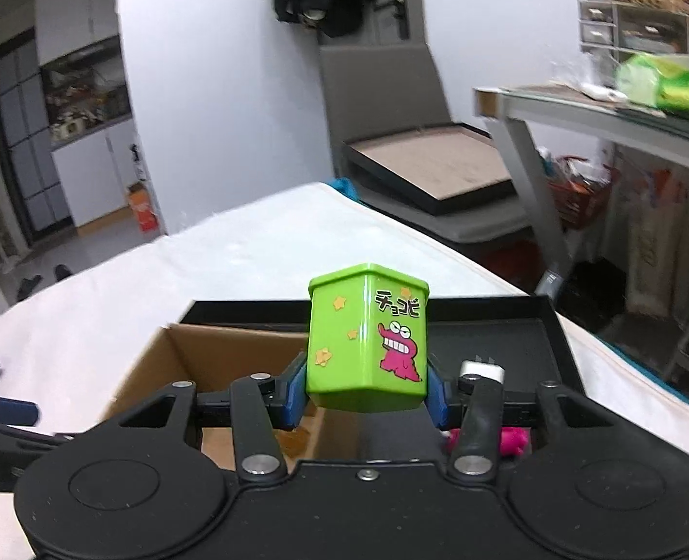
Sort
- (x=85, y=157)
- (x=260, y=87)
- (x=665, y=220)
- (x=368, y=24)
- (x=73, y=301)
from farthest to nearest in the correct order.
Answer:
(x=85, y=157) > (x=260, y=87) > (x=368, y=24) > (x=73, y=301) > (x=665, y=220)

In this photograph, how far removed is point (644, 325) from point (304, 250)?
0.698 meters

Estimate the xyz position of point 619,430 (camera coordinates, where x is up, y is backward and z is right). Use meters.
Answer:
(-0.032, -0.055, 0.057)

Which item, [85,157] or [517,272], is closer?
[517,272]

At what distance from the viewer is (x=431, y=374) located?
11.1 cm

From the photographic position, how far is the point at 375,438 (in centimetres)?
27.4

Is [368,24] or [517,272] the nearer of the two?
[517,272]

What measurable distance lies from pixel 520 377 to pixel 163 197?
159.7 cm

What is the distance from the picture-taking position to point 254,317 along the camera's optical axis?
40.7 centimetres

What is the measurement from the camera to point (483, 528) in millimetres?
41

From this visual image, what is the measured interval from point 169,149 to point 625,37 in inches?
63.89

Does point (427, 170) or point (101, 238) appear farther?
point (101, 238)

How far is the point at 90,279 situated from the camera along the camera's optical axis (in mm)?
605

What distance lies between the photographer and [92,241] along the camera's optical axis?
2109 millimetres

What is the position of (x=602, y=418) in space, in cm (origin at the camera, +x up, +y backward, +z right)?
(-3.3, -6.4, 5.9)

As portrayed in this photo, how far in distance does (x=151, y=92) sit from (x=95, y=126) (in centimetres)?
139.1

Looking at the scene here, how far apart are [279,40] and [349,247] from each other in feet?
4.494

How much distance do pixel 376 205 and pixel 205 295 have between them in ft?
1.267

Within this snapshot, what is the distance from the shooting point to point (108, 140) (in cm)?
208.5

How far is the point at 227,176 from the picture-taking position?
1.568 m

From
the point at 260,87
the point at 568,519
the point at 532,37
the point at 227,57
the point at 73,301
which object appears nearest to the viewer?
the point at 568,519

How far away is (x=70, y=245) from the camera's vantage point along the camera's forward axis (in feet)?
7.040

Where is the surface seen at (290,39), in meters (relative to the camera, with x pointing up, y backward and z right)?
(1.112, -1.396, -0.268)
